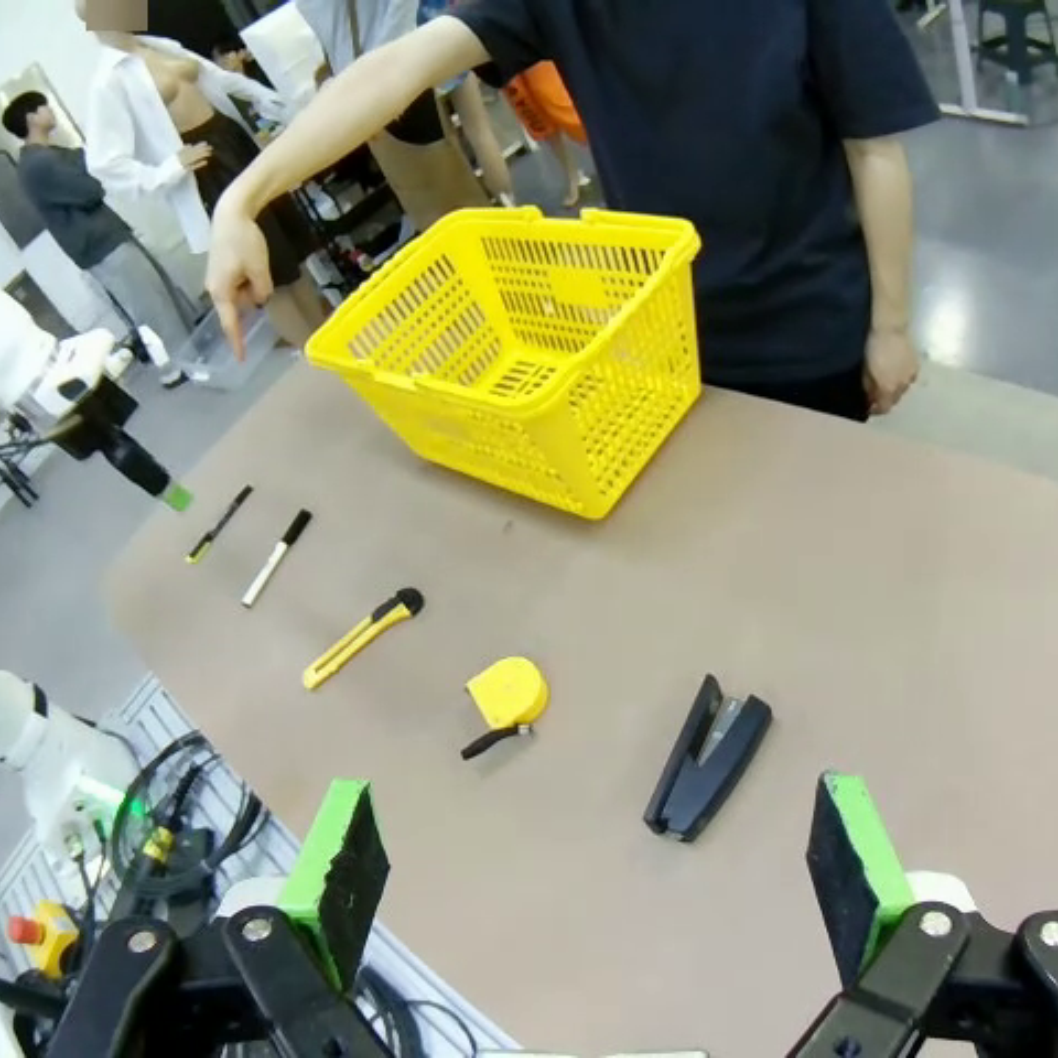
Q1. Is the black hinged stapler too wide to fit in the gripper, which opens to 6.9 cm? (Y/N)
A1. N

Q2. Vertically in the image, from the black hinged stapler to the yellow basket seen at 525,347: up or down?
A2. up

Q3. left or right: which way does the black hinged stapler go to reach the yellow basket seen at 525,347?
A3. left

